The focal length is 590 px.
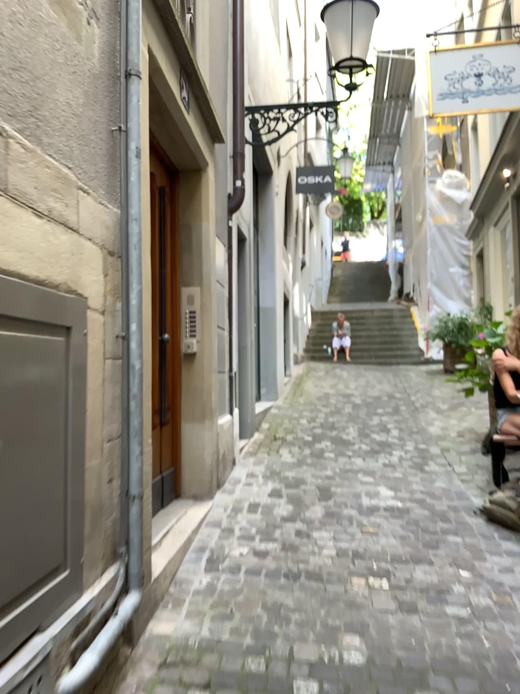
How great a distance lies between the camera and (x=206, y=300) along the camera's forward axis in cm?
385

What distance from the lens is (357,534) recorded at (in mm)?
3199

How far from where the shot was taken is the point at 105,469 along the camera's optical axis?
1899mm

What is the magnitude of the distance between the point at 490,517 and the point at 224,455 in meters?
1.86

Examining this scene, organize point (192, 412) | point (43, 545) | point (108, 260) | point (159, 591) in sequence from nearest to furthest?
point (43, 545) < point (108, 260) < point (159, 591) < point (192, 412)

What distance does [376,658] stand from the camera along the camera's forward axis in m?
2.08

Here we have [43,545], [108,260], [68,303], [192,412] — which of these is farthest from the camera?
[192,412]

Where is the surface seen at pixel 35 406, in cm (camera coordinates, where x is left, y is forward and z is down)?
(56, 145, 15)

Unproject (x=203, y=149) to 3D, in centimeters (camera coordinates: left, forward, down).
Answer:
(35, 353, -118)

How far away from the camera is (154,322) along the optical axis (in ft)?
10.7

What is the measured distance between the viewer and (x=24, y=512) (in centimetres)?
138

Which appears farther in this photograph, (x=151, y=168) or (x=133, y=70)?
(x=151, y=168)

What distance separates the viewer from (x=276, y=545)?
304 centimetres

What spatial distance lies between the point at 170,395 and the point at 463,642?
6.54 feet

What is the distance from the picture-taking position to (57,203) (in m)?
1.58

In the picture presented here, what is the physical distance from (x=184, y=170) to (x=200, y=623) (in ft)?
8.29

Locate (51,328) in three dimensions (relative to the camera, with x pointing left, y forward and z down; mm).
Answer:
(549, 1537, -44)

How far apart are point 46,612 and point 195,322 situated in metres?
2.37

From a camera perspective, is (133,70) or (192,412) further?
(192,412)

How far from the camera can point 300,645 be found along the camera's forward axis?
2.15 meters

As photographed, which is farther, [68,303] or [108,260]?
[108,260]

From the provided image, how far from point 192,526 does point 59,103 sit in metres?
2.30

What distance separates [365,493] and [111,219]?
2671 millimetres
